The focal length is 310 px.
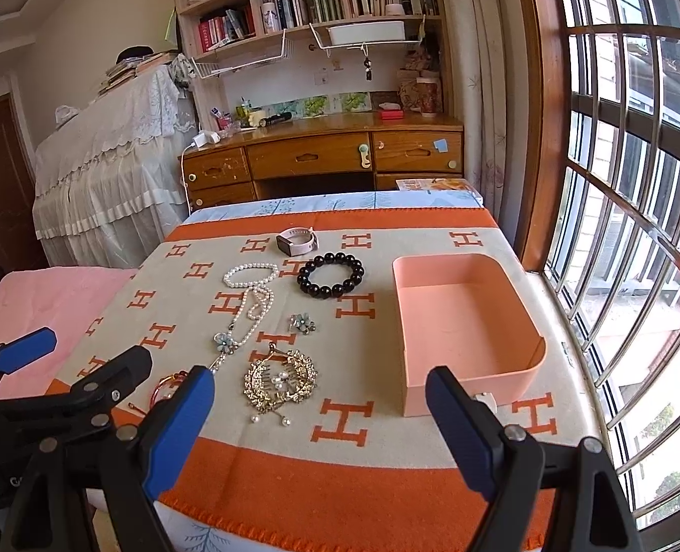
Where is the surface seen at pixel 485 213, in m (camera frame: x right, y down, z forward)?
(0.273, -0.118, 0.522)

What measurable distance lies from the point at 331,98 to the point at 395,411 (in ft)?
5.173

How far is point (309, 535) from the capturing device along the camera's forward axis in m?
0.163

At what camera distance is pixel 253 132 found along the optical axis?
49.33 inches

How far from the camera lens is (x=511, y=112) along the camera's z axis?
80.4cm

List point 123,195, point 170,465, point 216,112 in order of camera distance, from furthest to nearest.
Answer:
point 216,112
point 123,195
point 170,465

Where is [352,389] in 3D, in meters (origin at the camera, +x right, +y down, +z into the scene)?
(0.013, 0.105, 0.271)

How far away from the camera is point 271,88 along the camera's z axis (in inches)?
55.33

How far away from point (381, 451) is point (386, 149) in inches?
40.51

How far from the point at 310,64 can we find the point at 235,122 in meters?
0.502

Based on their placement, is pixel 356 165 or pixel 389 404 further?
pixel 356 165

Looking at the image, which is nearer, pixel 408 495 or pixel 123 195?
pixel 408 495

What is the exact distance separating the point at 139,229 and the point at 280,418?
1459mm

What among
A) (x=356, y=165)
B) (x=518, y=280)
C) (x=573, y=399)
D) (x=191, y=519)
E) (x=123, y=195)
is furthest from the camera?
(x=123, y=195)

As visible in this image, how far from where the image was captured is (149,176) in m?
1.148

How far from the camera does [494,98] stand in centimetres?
81.2

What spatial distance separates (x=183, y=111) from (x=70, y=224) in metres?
0.996

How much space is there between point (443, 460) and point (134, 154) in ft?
5.129

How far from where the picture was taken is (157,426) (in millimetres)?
69

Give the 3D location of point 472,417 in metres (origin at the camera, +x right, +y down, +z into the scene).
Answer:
(0.040, 0.042, 0.079)

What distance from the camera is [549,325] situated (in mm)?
293

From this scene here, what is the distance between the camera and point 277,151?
1.111m

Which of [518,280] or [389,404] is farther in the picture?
[518,280]
